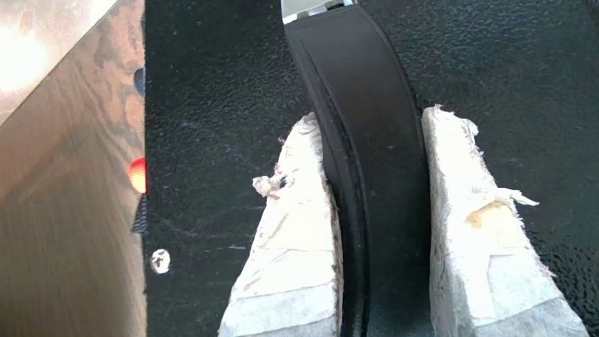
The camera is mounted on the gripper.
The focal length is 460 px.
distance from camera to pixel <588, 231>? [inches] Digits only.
4.6
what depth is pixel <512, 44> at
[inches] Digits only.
5.4
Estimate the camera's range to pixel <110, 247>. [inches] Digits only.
17.6
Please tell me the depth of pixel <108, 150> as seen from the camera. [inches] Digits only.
18.2
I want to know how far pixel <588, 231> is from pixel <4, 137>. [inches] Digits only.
24.4
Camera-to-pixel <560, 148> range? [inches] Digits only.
4.9
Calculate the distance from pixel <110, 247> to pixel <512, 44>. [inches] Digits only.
16.1
